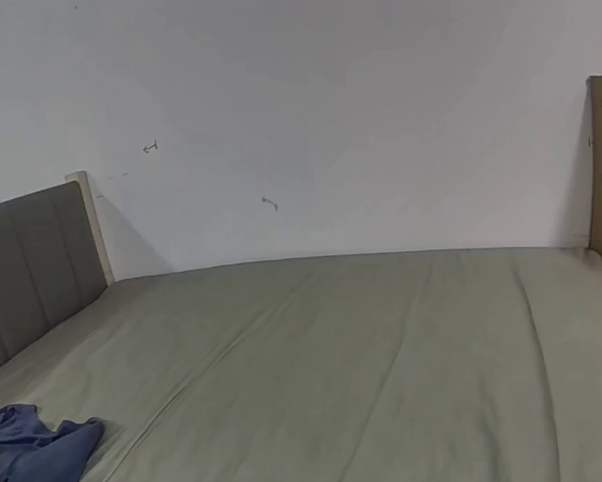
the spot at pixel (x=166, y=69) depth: 107 cm
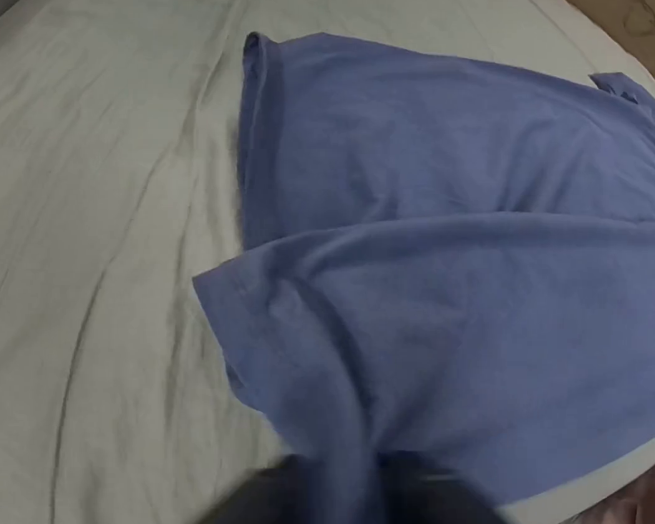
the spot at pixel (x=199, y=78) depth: 24 cm
